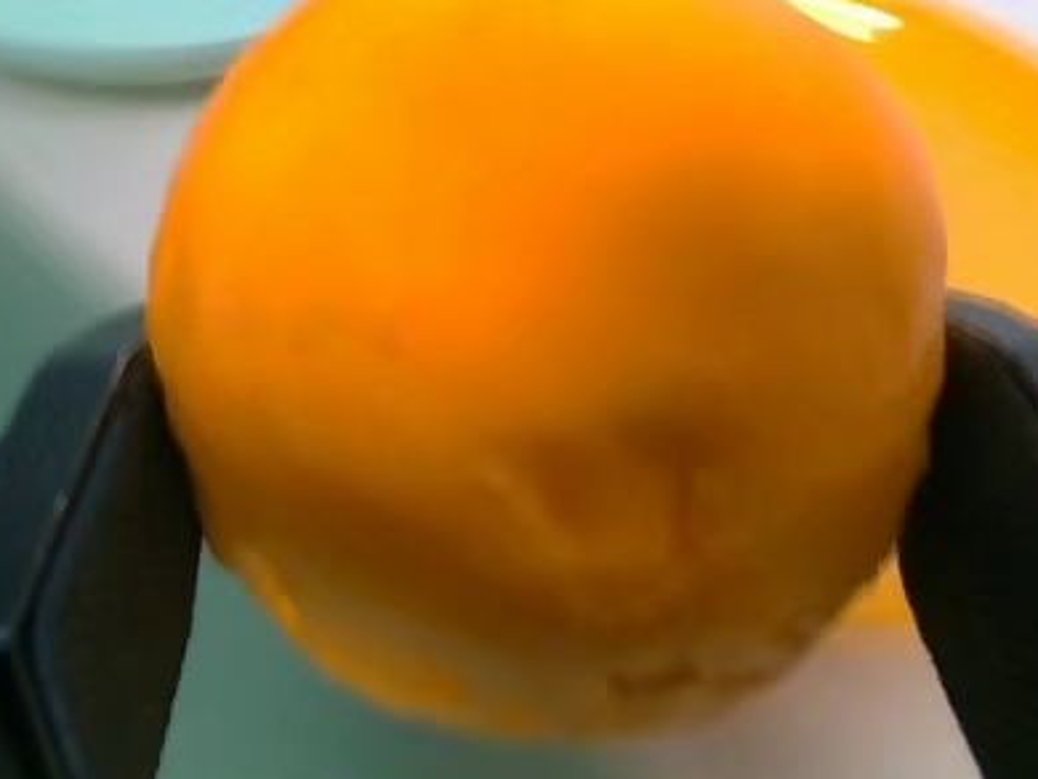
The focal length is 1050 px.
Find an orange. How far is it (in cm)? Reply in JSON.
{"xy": [546, 296], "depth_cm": 6.6}
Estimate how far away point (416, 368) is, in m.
0.066
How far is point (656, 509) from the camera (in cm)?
6.7
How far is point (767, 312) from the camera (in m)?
0.067
